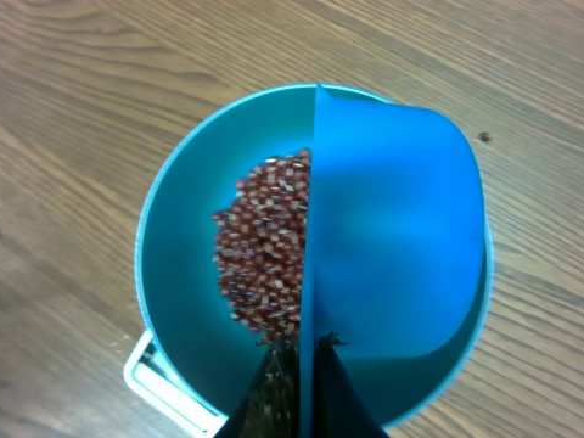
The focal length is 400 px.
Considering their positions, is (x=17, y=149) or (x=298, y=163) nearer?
(x=298, y=163)

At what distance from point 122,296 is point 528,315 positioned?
0.955 feet

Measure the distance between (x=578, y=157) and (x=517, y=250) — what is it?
0.078m

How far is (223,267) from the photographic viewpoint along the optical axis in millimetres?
238

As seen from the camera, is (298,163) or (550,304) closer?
(298,163)

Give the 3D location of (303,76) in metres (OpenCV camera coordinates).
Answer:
(0.009, -0.108, 0.297)

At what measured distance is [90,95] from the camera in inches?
12.60

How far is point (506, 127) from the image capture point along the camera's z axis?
27.2cm

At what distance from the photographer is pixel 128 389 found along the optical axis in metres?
0.295

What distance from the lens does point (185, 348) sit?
201mm

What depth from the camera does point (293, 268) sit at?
8.86 inches

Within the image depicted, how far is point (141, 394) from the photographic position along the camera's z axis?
27.9 cm

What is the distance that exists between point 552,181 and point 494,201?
0.042 m

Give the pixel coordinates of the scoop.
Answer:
(399, 231)

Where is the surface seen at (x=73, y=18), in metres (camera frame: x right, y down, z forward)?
(-0.178, -0.164, 0.329)

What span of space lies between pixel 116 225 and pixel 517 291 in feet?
0.969

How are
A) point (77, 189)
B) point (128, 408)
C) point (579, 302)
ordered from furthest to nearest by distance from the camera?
1. point (77, 189)
2. point (128, 408)
3. point (579, 302)

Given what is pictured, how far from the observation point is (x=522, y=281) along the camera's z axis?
26.2 centimetres
